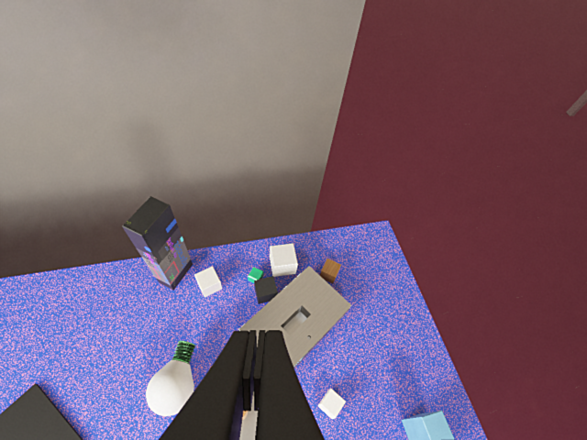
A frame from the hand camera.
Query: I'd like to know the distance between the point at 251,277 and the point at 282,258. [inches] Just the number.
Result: 2
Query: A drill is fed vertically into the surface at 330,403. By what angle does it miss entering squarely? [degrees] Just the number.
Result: 1
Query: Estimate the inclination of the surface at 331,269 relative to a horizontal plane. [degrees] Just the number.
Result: 1
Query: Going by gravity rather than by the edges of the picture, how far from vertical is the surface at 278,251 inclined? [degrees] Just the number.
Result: 90
